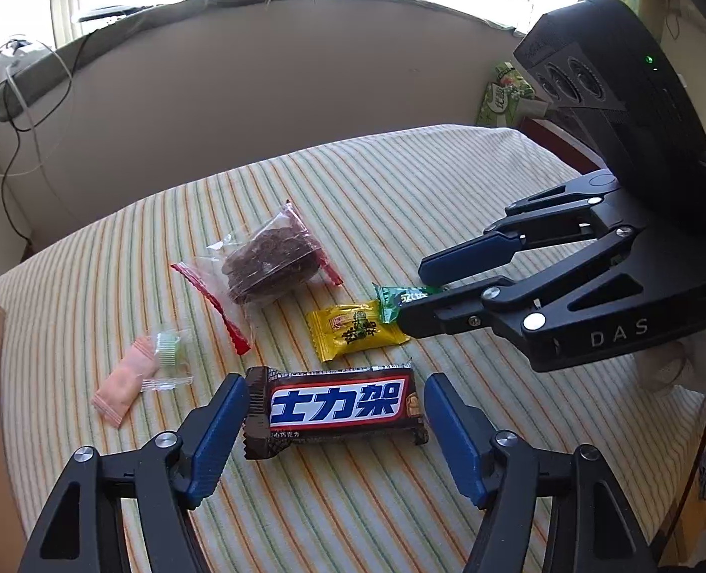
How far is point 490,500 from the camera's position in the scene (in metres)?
0.058

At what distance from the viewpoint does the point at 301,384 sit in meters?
0.117

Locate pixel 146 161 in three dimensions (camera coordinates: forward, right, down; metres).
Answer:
(0.426, -0.364, -0.229)

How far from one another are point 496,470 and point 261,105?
0.600 m

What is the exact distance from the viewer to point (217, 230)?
0.192 m

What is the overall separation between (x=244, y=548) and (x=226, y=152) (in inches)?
23.29

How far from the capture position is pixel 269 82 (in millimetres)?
456

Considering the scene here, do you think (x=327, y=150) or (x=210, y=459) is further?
(x=327, y=150)

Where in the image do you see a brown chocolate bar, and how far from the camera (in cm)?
(337, 408), 11.2 cm

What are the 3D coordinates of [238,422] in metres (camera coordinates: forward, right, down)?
(0.096, -0.040, 0.048)

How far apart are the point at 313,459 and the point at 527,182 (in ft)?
1.034

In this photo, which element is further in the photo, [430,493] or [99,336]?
[99,336]

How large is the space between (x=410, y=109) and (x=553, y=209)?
65.8 cm

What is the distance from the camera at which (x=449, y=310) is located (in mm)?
123

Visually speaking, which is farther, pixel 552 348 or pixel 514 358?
pixel 514 358

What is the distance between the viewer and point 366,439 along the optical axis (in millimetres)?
122

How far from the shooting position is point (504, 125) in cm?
70.9

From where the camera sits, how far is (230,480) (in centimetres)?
10.3

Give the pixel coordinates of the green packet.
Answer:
(394, 300)
